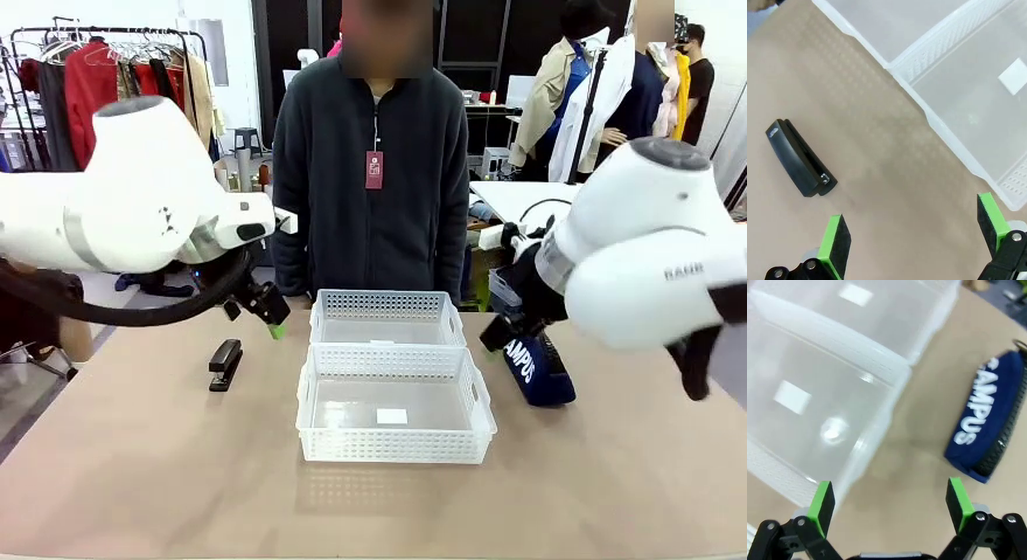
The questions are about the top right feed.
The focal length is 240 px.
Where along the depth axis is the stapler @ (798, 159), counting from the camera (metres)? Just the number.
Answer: 0.284
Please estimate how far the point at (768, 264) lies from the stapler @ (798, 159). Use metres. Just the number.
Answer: 0.220
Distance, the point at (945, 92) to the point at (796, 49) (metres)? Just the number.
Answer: 0.233
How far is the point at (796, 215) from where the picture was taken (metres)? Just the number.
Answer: 0.333
